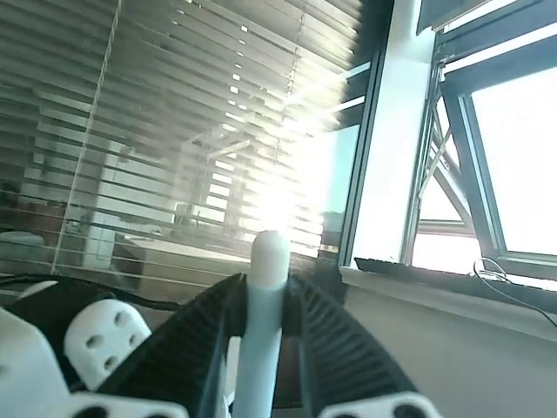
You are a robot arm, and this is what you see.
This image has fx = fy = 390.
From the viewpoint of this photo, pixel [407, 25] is 0.907 meters away.
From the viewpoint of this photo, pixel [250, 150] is 0.741 meters away.
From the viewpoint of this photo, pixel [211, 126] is 0.706 meters away.
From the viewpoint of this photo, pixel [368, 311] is 0.715 meters away.
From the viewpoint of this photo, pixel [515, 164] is 0.837 meters away.
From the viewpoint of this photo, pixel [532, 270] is 0.802 meters away.
